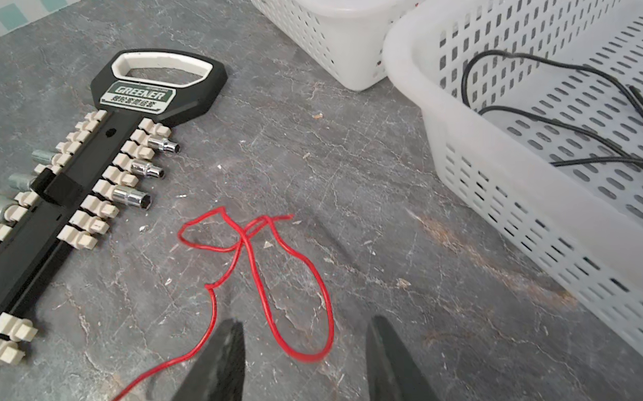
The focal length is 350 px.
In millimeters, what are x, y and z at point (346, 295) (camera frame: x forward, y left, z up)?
(219, -14, -51)

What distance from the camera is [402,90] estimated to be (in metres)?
0.153

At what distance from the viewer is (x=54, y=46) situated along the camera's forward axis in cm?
37.8

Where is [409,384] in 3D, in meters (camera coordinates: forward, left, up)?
(0.078, -0.018, -0.034)

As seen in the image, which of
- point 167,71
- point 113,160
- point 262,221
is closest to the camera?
point 262,221

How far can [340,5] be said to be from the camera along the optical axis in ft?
0.607

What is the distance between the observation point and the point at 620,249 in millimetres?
113

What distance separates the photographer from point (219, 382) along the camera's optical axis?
0.082m

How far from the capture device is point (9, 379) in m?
0.212

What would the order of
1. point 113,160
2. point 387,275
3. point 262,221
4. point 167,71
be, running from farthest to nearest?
point 167,71
point 113,160
point 262,221
point 387,275

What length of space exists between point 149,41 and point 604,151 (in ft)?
1.406

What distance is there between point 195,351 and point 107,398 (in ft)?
0.170

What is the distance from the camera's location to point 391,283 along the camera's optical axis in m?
0.219

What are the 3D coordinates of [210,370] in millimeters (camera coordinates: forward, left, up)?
(81, 25, -34)

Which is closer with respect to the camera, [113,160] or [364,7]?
[364,7]

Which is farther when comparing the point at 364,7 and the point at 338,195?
the point at 338,195

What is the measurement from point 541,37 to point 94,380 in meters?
0.359

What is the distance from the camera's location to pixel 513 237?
20.8cm

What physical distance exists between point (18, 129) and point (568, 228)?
0.427 meters

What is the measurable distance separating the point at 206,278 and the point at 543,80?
287 millimetres

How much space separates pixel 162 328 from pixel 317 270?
0.099 m

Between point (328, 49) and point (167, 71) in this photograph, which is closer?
point (328, 49)

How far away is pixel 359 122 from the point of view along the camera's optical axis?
11.00 inches
